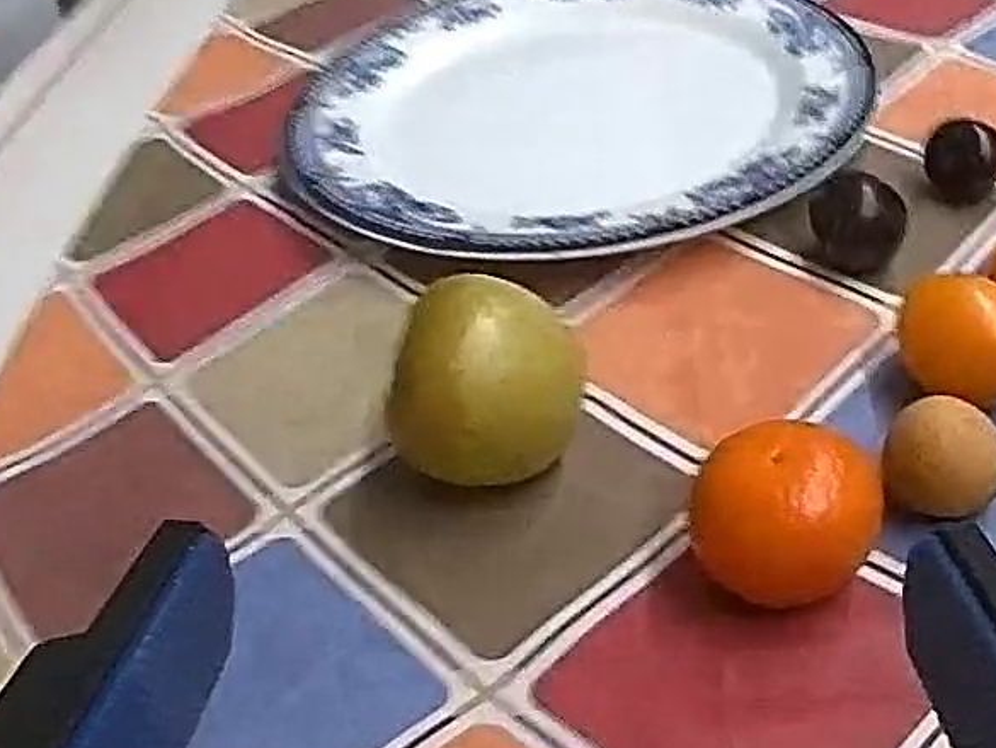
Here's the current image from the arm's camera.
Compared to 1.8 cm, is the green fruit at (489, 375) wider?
yep
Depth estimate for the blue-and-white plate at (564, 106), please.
about 39.0 cm
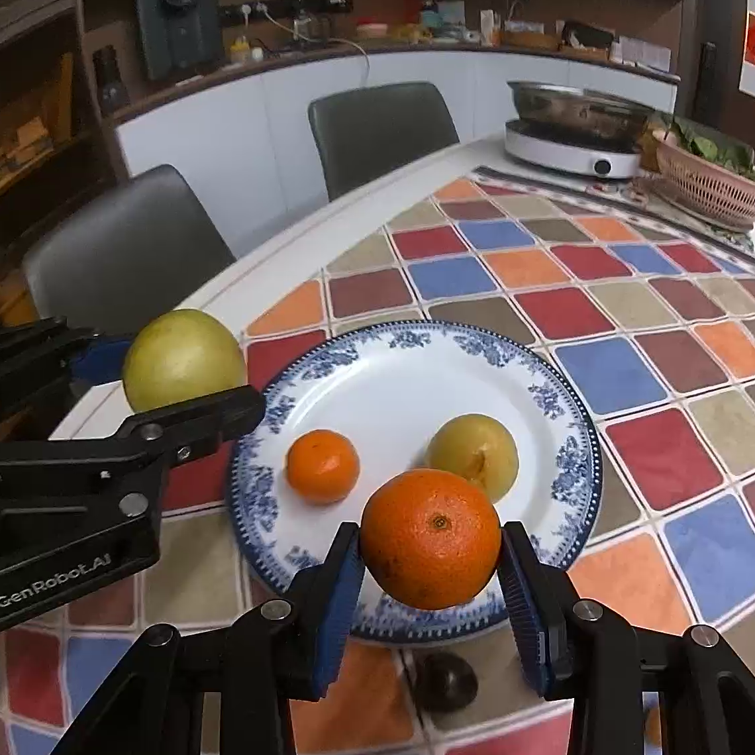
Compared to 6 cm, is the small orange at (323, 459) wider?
nope
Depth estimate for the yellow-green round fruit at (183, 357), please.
about 12.0 cm
